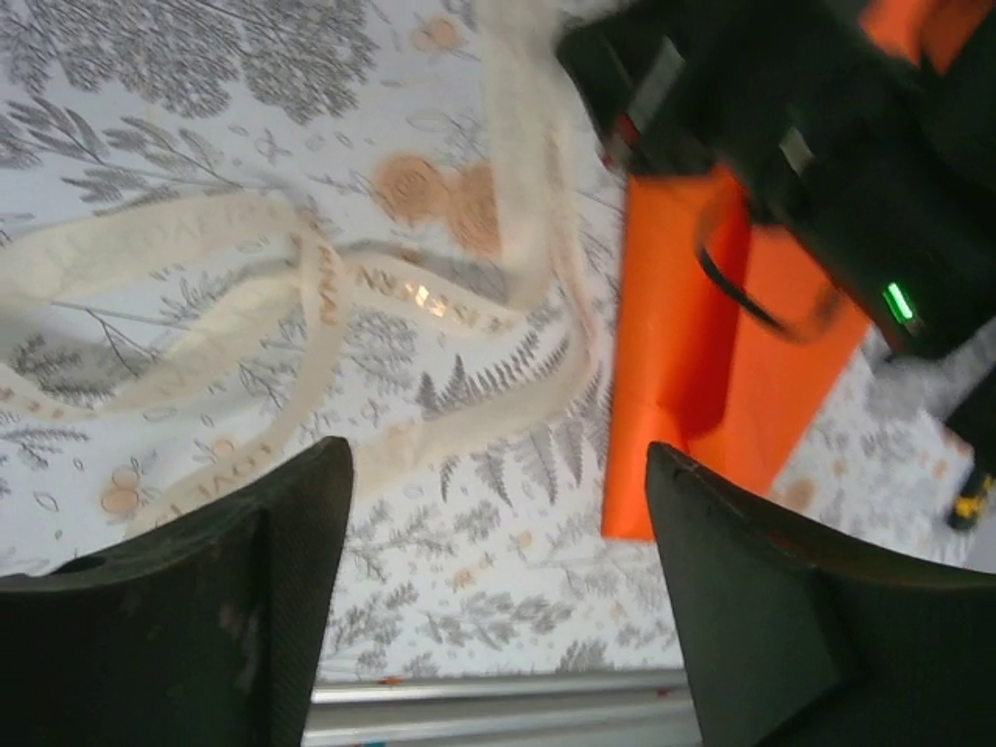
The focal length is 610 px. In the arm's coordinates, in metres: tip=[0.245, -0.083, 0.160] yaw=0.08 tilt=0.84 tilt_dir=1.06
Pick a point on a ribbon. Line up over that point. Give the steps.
Ribbon: pixel (313, 298)
Going straight down, the gripper lands at: (325, 360)
Gap right in the picture ≈ -0.004 m
Gap up in the picture ≈ 0.027 m
Picture right, in the arm's axes = (cos(yaw), sin(yaw)) = (cos(0.08), sin(0.08)) = (0.997, 0.080)
Picture up, in the arm's axes = (-sin(yaw), cos(yaw)) = (-0.080, 0.997)
Move = gap right × picture right + gap up × picture up = -0.004 × (0.997, 0.080) + 0.027 × (-0.080, 0.997) = (-0.006, 0.027) m
Target = tip + move = (0.245, -0.083) + (-0.006, 0.027) = (0.239, -0.056) m
Length of the move = √((-0.006)² + 0.027²) = 0.028 m
Lined up before the move (within 0.02 m)? 0.028 ≥ 0.02, so no
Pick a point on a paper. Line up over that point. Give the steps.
Paper: pixel (685, 344)
Going straight down, the gripper lands at: (325, 360)
Gap right in the picture ≈ 0.191 m
Gap up in the picture ≈ -0.004 m
Picture right, in the arm's axes = (cos(yaw), sin(yaw)) = (cos(0.08), sin(0.08)) = (0.997, 0.080)
Picture up, in the arm's axes = (-sin(yaw), cos(yaw)) = (-0.080, 0.997)
Move = gap right × picture right + gap up × picture up = 0.191 × (0.997, 0.080) + (-0.004) × (-0.080, 0.997) = (0.191, 0.011) m
Target = tip + move = (0.245, -0.083) + (0.191, 0.011) = (0.436, -0.072) m
Length of the move = √(0.191² + 0.011²) = 0.191 m
Lined up before the move (within 0.02 m)? 0.191 ≥ 0.02, so no
